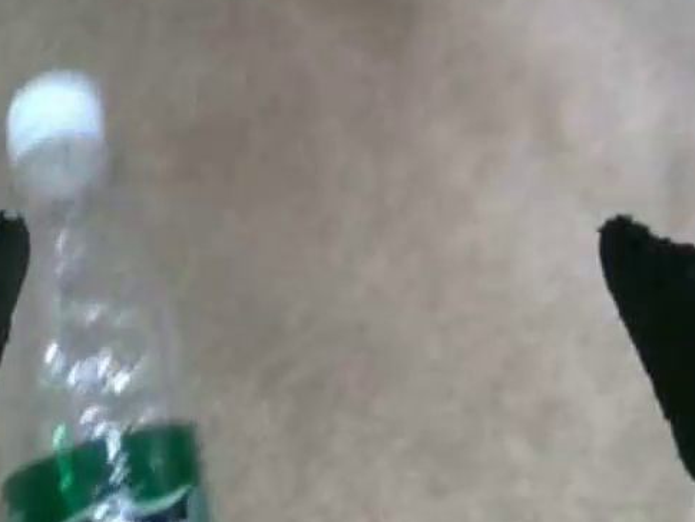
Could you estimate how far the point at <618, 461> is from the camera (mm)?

363

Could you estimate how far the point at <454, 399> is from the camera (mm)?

313

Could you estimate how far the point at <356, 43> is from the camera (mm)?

332

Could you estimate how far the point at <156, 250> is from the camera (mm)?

251

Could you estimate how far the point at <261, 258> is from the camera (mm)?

275

